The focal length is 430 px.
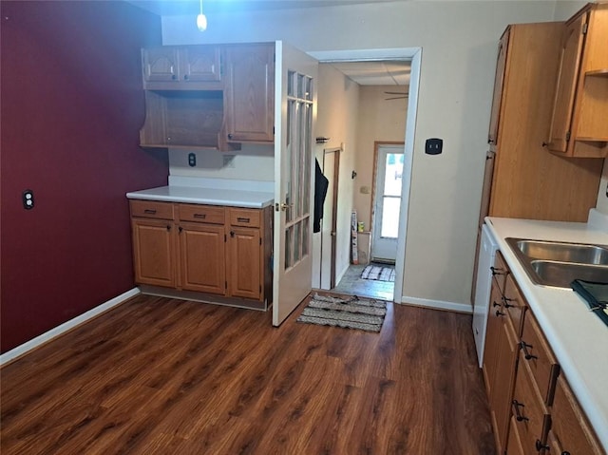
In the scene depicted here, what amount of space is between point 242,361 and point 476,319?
61.4 inches

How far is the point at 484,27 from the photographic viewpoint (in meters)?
3.12

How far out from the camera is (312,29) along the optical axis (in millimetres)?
3498

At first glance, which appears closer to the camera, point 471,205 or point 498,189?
point 498,189

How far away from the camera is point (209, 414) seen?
7.34ft

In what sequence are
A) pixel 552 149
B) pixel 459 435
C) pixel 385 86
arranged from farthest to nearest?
pixel 385 86 → pixel 552 149 → pixel 459 435

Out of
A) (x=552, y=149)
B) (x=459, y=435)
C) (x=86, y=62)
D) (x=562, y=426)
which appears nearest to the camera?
(x=562, y=426)

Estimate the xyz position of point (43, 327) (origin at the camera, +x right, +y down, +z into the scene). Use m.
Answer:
(-1.73, 0.66, 2.87)

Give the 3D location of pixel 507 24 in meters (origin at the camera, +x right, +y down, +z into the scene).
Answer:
(1.44, -1.44, 3.07)

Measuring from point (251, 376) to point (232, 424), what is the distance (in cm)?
43

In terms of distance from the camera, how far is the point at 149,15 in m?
3.63

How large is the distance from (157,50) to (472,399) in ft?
11.0

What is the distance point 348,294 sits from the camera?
12.9 ft

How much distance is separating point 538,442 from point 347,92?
5275 mm

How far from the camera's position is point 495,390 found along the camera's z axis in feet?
6.64

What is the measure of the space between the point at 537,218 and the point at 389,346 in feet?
4.20

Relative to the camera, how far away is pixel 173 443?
6.68ft

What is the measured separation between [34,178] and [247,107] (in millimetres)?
1505

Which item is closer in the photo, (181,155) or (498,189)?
(498,189)

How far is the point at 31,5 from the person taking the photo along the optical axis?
257 cm

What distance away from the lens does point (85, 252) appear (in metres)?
3.16

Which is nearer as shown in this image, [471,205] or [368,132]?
[471,205]

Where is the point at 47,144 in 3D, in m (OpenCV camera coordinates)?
(-1.64, -0.53, 2.77)
